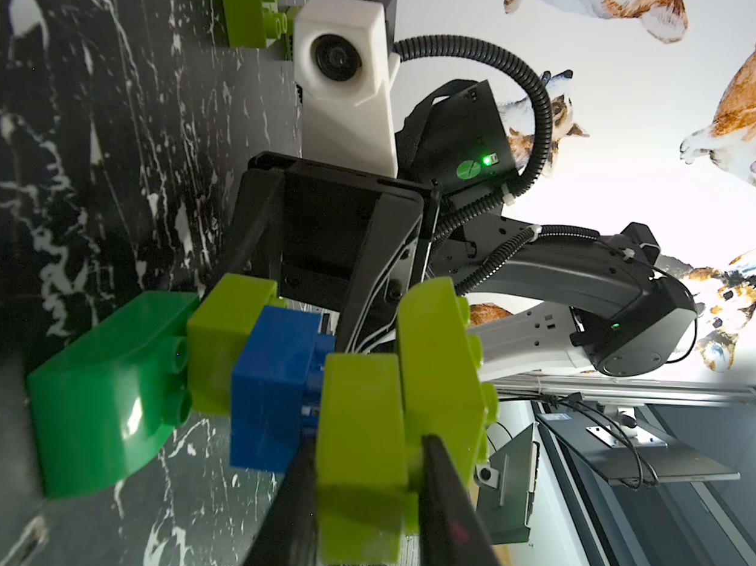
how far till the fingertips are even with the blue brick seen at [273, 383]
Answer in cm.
1.6cm
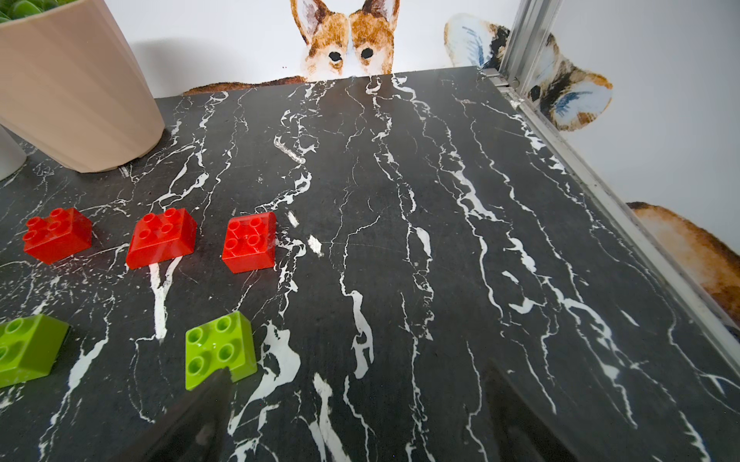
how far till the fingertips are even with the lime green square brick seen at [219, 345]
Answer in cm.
4.1cm
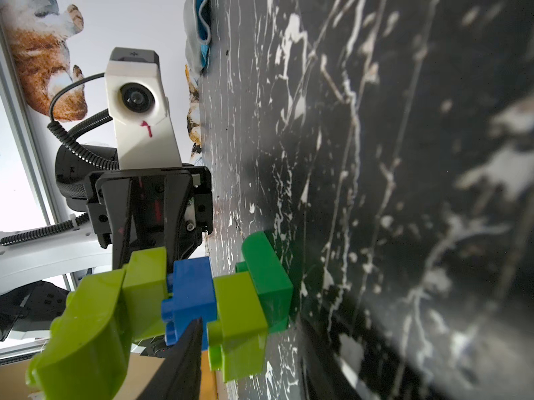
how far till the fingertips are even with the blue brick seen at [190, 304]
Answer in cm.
0.6cm
